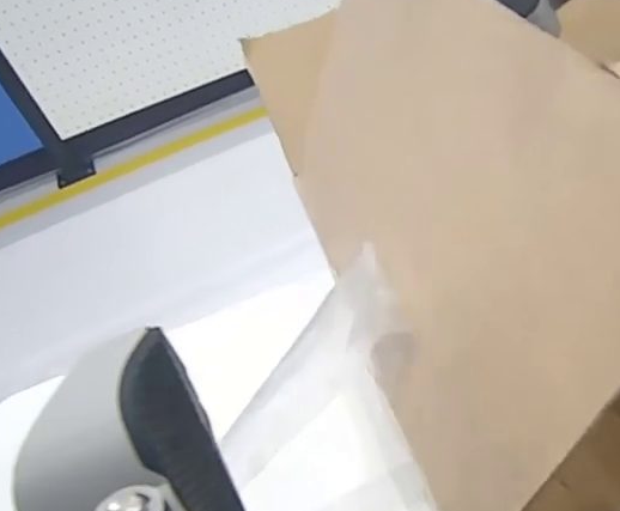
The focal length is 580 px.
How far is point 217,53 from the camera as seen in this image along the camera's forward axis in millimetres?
2385

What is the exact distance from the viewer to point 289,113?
0.340 m

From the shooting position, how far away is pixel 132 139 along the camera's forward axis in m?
2.470

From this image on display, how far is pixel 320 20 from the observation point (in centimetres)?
38.6

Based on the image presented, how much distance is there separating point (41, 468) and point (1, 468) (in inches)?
16.99

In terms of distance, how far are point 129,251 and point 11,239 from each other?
0.516m

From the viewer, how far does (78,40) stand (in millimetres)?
2215

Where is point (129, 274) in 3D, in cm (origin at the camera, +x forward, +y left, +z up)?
(178.8, 50.9, -6.1)

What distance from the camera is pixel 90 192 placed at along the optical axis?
7.385ft

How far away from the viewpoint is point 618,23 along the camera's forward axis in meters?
0.327

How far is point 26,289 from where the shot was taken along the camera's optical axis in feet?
6.173

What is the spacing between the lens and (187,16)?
2.292 m

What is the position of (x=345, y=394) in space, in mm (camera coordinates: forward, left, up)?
(402, -24, -98)

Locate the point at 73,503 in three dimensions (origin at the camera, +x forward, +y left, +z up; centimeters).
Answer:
(8.8, 3.5, -3.7)
